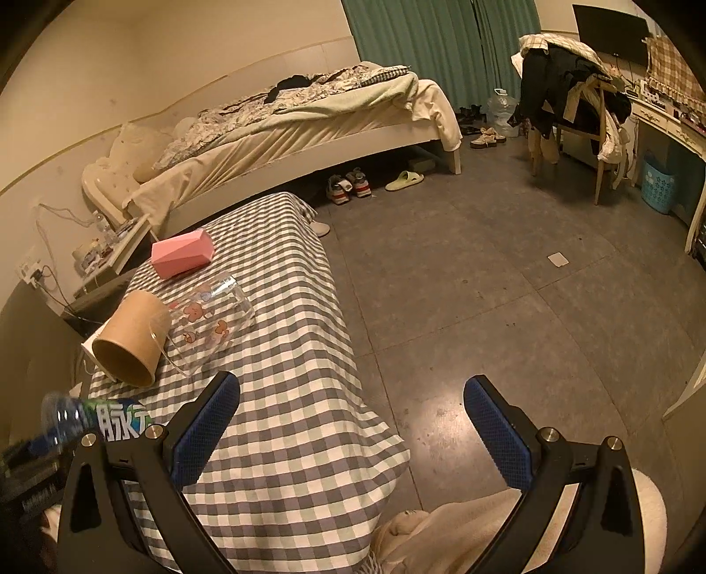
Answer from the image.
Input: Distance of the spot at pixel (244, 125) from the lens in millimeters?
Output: The depth is 1145 millimetres.
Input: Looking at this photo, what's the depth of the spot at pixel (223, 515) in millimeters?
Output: Approximately 136 millimetres.
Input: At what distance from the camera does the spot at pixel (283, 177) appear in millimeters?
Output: Depth: 1290 millimetres.
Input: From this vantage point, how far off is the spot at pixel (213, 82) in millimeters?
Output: That's 1791 millimetres.
